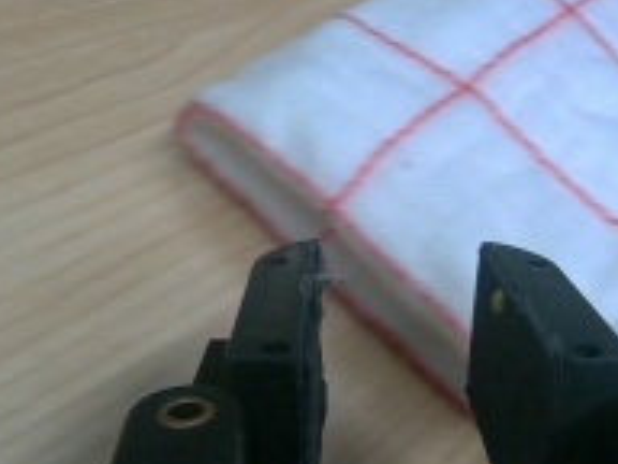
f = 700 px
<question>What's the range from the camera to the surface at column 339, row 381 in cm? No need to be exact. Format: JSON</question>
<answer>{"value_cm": 13}</answer>
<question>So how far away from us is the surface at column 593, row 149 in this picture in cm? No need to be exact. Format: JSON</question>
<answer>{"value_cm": 16}</answer>
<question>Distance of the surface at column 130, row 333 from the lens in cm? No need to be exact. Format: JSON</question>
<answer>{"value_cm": 13}</answer>
